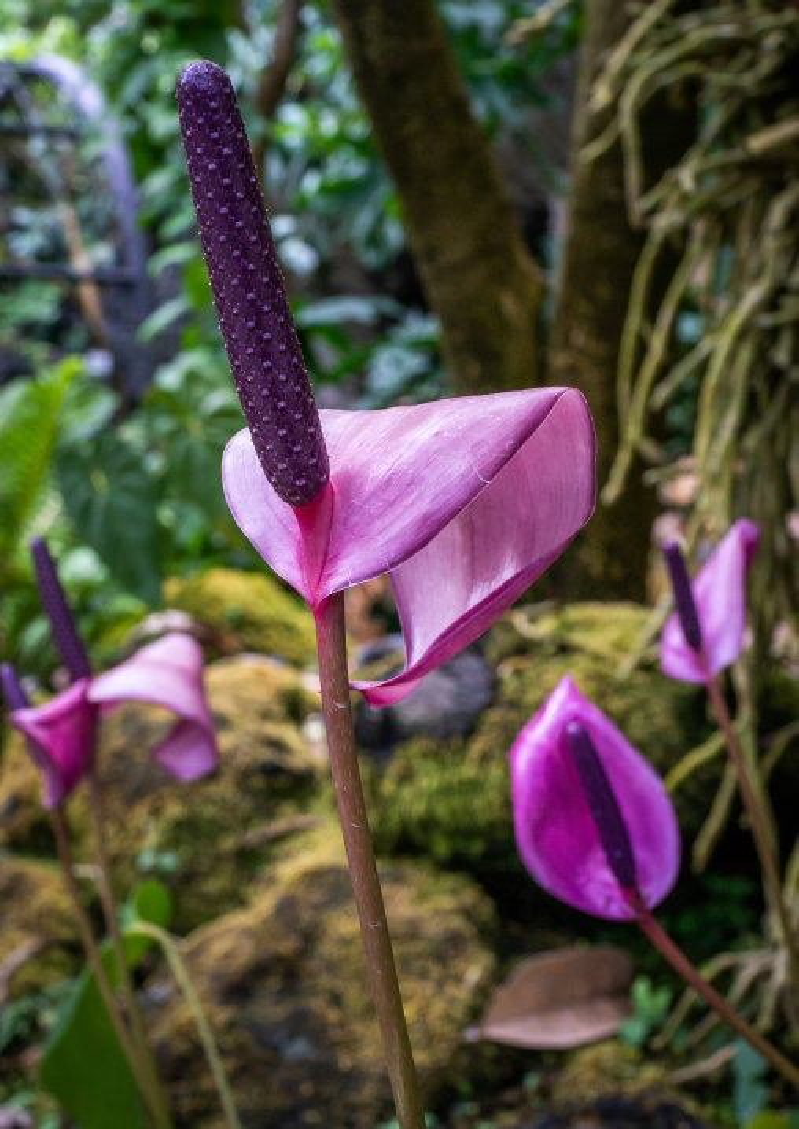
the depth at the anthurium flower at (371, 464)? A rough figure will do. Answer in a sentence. From where the picture was taken, the anthurium flower at (371, 464) is about 0.19 m away.
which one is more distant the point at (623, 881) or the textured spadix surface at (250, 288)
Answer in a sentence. Comparing how far the point at (623, 881) and the textured spadix surface at (250, 288) are from the camera, the farther is the point at (623, 881).
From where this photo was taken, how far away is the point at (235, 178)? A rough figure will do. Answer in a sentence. Relative to the camera, the point at (235, 178) sits at a depth of 0.18 m.
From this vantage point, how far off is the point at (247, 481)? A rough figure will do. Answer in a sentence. The point at (247, 481) sits 0.21 m from the camera.
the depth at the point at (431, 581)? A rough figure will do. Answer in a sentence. The point at (431, 581) has a depth from the camera of 0.22 m.
